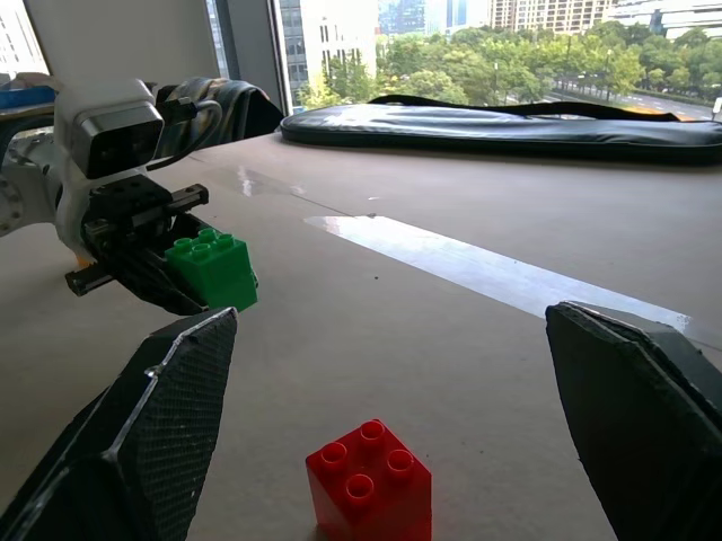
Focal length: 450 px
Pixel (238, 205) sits 502 millimetres from the camera.
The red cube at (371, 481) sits 137 millimetres from the camera.
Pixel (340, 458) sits 147 millimetres from the camera.
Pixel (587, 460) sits 82 millimetres from the camera.
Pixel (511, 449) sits 189 millimetres from the camera.
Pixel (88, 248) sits 263 millimetres from the camera.
